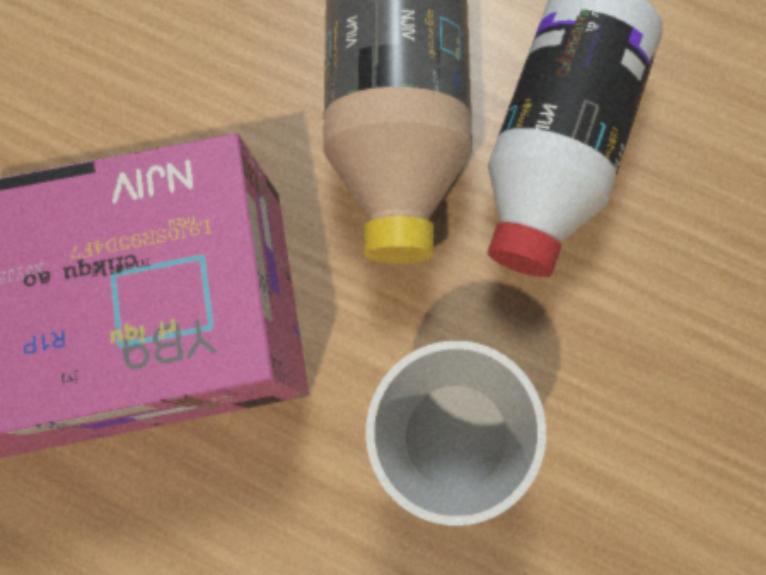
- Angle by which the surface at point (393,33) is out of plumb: 89 deg
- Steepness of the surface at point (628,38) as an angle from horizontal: 28 deg
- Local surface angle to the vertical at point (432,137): 45 deg
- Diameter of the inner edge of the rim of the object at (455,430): 0.058 m
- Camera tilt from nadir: 13 deg
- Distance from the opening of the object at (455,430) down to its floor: 0.071 m
